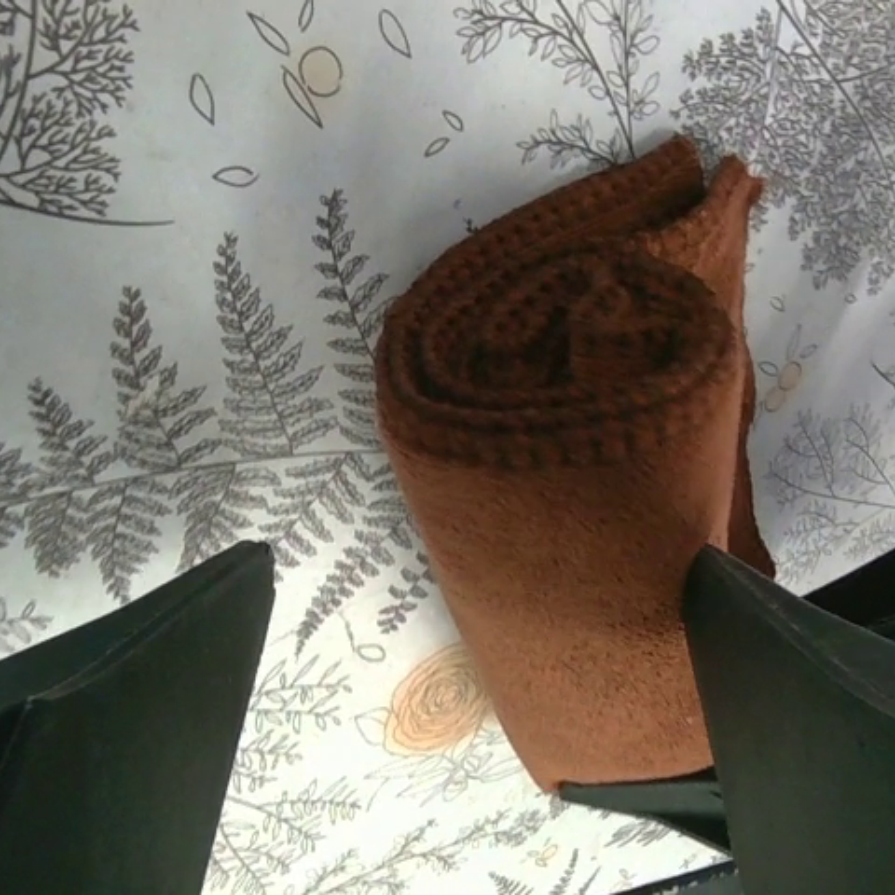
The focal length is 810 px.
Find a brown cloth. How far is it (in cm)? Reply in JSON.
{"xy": [564, 371], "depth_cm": 14.2}
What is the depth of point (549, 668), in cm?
16.8
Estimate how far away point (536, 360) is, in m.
0.144
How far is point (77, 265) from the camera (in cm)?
12.2
